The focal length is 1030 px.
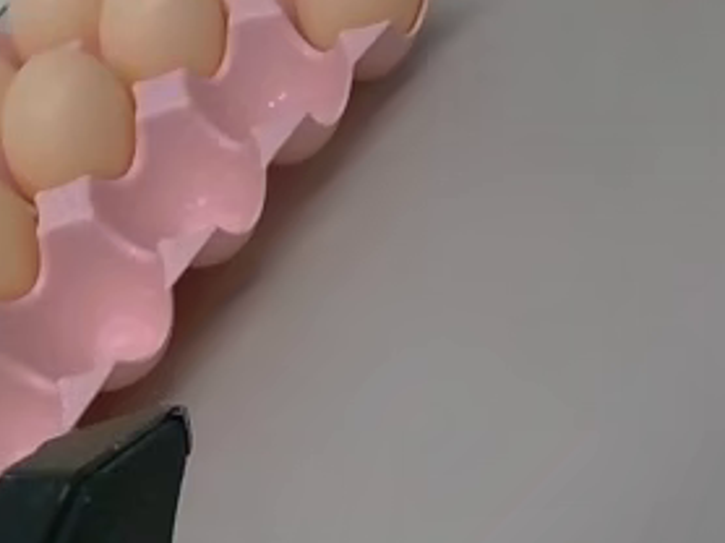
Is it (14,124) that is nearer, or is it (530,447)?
(530,447)

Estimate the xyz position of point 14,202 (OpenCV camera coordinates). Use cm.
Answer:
(-9.7, -1.9, 29.6)

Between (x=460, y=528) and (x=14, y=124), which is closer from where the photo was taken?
(x=460, y=528)

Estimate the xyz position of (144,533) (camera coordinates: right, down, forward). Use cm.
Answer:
(-1.9, 2.3, 8.8)

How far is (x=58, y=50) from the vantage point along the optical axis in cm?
31.5

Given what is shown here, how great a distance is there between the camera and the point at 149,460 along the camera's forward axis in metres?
0.090

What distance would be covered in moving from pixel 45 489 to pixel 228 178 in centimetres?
23.5

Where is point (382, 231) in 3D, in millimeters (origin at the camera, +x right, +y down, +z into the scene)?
(6, -11, 306)

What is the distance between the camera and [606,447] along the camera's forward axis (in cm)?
24.3

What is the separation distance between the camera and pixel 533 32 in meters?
0.343

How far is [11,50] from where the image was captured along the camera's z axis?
1.161 feet

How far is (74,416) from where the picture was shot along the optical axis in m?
0.255

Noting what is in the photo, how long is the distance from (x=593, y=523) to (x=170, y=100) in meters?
0.171

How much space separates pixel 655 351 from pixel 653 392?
0.041ft

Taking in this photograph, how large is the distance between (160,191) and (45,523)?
0.241m

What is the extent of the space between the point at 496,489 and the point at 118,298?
0.119m

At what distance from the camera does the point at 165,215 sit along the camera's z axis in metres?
0.304

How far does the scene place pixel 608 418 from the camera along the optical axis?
9.76 inches

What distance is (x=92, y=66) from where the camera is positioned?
31.2 centimetres

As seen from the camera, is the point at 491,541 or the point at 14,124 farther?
the point at 14,124
